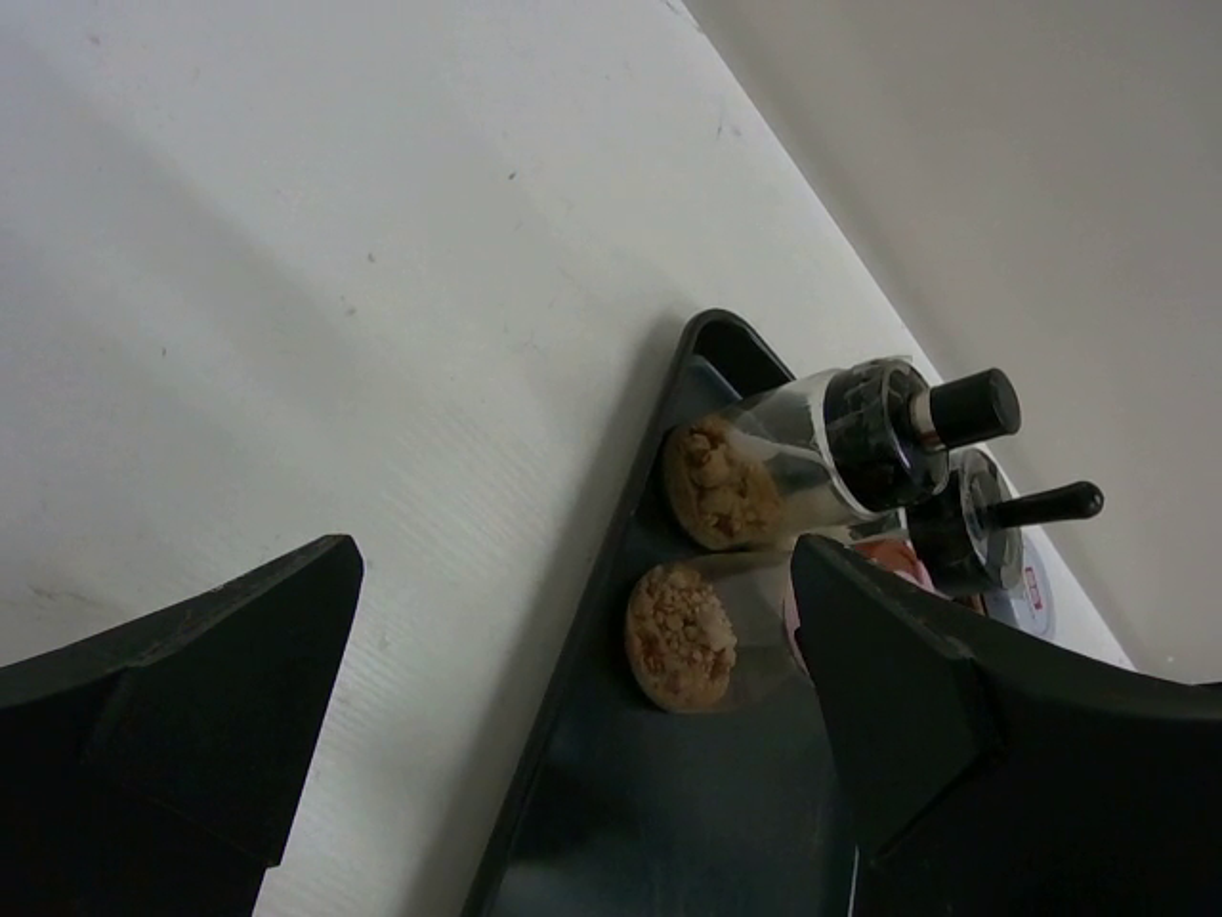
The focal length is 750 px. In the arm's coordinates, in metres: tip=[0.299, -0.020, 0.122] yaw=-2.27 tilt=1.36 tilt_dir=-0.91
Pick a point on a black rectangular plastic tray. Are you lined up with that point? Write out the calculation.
Black rectangular plastic tray: pixel (642, 810)
Going straight down, the gripper lands at: (330, 628)
Error right in the picture ≈ 0.132 m
Error up in the picture ≈ -0.053 m
Picture right, in the arm's axes = (cos(yaw), sin(yaw)) = (cos(-2.27), sin(-2.27)) = (-0.644, -0.765)
Picture up, in the arm's axes = (-sin(yaw), cos(yaw)) = (0.765, -0.644)
Move = error right × picture right + error up × picture up = 0.132 × (-0.644, -0.765) + (-0.053) × (0.765, -0.644) = (-0.126, -0.067) m
Goal = tip + move = (0.299, -0.020) + (-0.126, -0.067) = (0.173, -0.087) m
Distance to move = √((-0.126)² + (-0.067)²) = 0.143 m
Lined up (within 0.02 m)? 0.143 ≥ 0.02, so no
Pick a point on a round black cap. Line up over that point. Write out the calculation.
Round black cap: pixel (974, 409)
Going straight down, the gripper lands at: (330, 628)
Error right in the picture ≈ 0.158 m
Error up in the picture ≈ 0.076 m
Picture right, in the arm's axes = (cos(yaw), sin(yaw)) = (cos(-2.27), sin(-2.27)) = (-0.644, -0.765)
Picture up, in the arm's axes = (-sin(yaw), cos(yaw)) = (0.765, -0.644)
Move = error right × picture right + error up × picture up = 0.158 × (-0.644, -0.765) + 0.076 × (0.765, -0.644) = (-0.044, -0.170) m
Goal = tip + move = (0.299, -0.020) + (-0.044, -0.170) = (0.255, -0.190) m
Distance to move = √((-0.044)² + (-0.170)²) = 0.176 m
Already lined up (within 0.02 m)? 0.176 ≥ 0.02, so no
